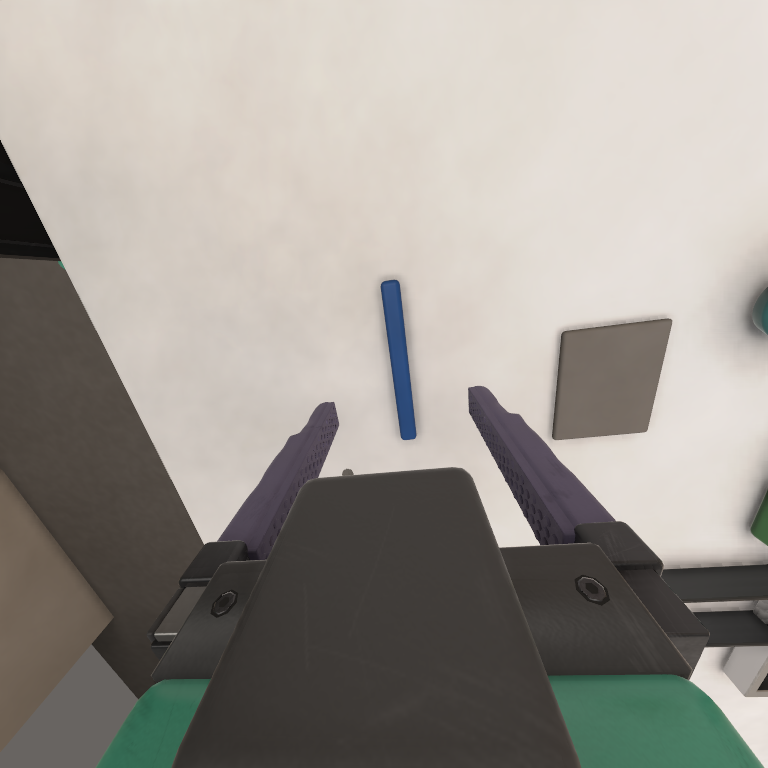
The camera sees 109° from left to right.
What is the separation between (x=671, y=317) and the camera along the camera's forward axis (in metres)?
0.209

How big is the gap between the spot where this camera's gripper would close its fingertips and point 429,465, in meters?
0.125

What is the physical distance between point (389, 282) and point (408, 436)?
0.133 meters

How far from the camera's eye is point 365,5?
0.157 meters

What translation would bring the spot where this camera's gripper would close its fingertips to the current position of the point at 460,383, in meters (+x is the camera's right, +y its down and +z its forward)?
(0.056, -0.014, 0.068)

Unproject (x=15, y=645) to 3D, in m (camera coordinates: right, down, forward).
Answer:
(-1.690, 1.199, 1.243)

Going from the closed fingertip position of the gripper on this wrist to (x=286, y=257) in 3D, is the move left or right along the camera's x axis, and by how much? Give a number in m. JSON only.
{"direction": "left", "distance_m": 0.085}

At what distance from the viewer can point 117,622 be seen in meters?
1.656

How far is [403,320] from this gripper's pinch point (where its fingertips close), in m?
0.079

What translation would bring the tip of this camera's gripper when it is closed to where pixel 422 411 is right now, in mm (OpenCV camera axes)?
(24, 11, 79)

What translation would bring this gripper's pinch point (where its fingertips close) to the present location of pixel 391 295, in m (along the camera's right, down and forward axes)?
(-0.005, -0.081, 0.037)

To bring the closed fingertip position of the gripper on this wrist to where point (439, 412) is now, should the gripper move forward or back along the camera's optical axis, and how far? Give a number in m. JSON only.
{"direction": "forward", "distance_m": 0.079}

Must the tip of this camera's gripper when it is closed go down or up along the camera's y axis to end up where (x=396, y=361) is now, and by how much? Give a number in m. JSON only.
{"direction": "up", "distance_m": 0.033}

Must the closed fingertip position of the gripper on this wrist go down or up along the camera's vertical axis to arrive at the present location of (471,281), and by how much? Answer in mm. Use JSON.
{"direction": "up", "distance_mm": 92}

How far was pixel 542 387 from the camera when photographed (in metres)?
0.234

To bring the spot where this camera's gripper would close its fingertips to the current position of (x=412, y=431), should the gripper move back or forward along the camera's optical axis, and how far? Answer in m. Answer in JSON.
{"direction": "forward", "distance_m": 0.078}

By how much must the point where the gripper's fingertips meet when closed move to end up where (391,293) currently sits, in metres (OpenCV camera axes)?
(-0.005, -0.082, 0.037)

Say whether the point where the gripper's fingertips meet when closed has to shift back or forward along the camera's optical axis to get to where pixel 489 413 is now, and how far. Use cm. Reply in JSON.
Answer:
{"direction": "back", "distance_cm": 4.0}
